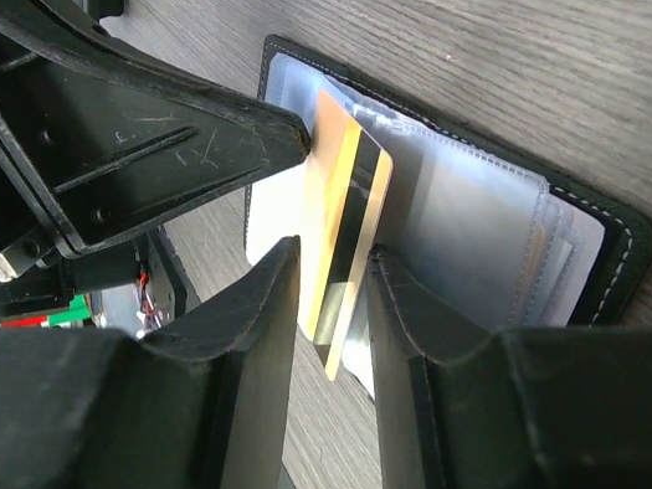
The z-distance from the camera to the wallet seen at (494, 230) is 112 mm.
Straight-line range from the fingertips to the card holder seen at (627, 248): 82 mm.
The lateral shift required before the jaws line up with the wallet seen at (494, 230) is 38 mm to the right.
